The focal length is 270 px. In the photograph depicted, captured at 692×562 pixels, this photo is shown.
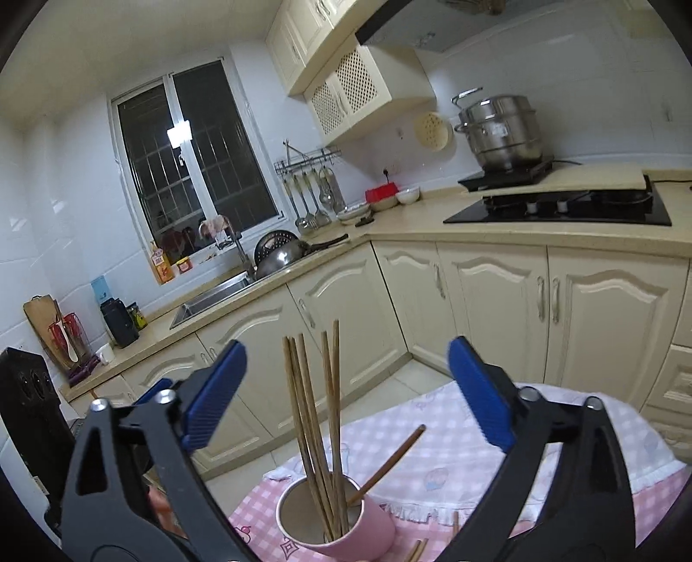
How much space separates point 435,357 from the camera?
1.215 metres

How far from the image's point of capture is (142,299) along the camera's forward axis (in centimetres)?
120.8

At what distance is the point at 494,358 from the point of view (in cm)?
84.6

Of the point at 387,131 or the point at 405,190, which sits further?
the point at 405,190

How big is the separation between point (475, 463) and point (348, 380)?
1099mm

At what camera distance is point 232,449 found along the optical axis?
989mm

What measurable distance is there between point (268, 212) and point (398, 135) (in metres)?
0.956

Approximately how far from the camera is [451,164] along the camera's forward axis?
128.7 cm

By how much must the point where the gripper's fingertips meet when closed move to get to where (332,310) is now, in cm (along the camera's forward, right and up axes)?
(104.3, -7.0, -15.7)

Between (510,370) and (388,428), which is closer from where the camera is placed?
(388,428)

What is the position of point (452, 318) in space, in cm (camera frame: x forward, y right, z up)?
(97.2, 40.4, -20.3)

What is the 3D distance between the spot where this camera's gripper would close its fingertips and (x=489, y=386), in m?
0.071

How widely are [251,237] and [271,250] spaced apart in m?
0.331

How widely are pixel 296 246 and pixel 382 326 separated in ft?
1.897

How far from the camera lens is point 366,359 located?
129.0cm

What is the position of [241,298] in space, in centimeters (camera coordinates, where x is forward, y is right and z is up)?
(97.9, -41.6, -12.4)

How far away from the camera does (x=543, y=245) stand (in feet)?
1.730

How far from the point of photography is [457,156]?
48.43 inches

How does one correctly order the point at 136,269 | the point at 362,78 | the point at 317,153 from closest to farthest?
the point at 362,78, the point at 136,269, the point at 317,153

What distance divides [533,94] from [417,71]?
1.952ft

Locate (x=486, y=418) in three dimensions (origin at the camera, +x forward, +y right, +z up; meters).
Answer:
(0.074, 0.049, -0.054)

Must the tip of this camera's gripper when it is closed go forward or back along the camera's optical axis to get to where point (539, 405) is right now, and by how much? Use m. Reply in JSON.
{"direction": "back", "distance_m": 0.069}

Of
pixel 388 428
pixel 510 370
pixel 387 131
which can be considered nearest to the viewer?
pixel 388 428

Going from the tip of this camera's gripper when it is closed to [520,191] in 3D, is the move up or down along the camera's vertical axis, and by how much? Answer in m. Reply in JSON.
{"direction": "up", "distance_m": 0.250}

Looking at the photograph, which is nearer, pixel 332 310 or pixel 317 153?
pixel 332 310

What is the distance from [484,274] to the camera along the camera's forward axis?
29.23 inches

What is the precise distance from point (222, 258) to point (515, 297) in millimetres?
1473
